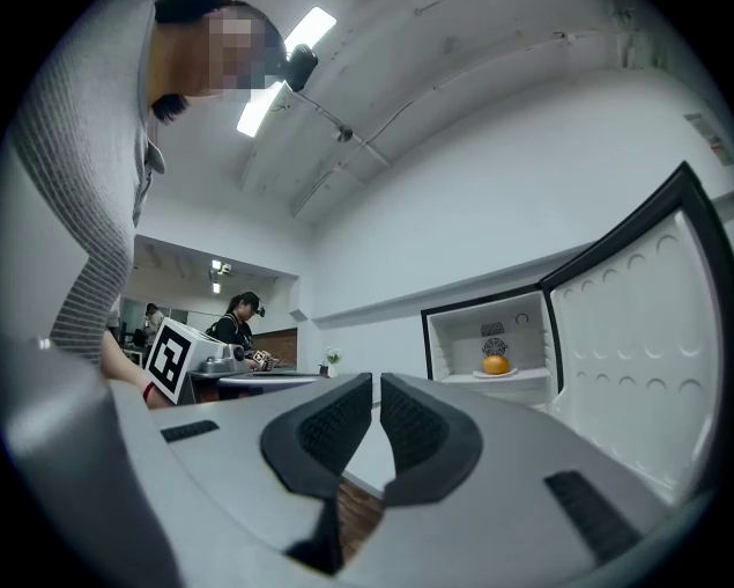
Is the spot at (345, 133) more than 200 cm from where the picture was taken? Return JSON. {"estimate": false}
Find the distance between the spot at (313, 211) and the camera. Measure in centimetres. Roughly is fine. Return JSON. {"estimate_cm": 263}
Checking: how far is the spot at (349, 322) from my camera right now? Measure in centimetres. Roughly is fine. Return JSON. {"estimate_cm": 196}
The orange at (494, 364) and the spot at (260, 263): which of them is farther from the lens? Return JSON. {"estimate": "spot at (260, 263)"}
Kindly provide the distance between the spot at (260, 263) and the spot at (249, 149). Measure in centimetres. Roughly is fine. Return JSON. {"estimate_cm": 153}
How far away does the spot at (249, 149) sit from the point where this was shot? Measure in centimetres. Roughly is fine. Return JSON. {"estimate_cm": 161}
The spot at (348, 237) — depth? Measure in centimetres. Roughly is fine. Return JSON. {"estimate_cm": 211}
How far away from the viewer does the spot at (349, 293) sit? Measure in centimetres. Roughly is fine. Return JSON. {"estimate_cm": 191}
